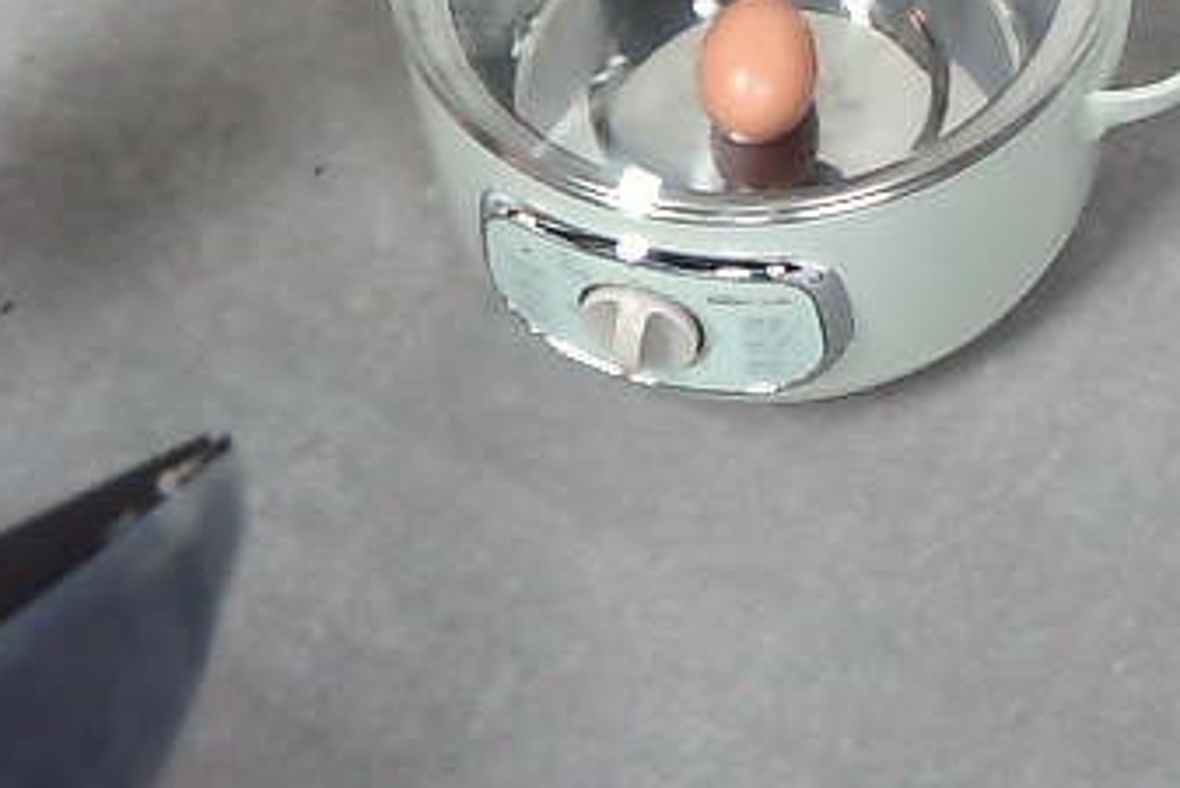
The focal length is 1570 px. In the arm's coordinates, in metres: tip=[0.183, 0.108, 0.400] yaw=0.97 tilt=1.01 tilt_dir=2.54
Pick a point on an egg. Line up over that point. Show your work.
Egg: at (761, 64)
Spot straight below the gripper: below the picture
Offset right in the picture ≈ -0.020 m
Offset up in the picture ≈ 0.295 m
Picture right, in the arm's axes = (cos(yaw), sin(yaw)) = (cos(0.97), sin(0.97)) = (0.565, 0.825)
Picture up, in the arm's axes = (-sin(yaw), cos(yaw)) = (-0.825, 0.565)
Move = offset right * picture right + offset up * picture up = -0.020 * (0.565, 0.825) + 0.295 * (-0.825, 0.565) = (-0.255, 0.150) m
Target = tip + move = (0.183, 0.108) + (-0.255, 0.150) = (-0.072, 0.258) m
Distance to move = sqrt((-0.255)^2 + 0.150^2) = 0.296 m
Lined up before moving (within 0.02 m)? 0.296 >= 0.02, so no
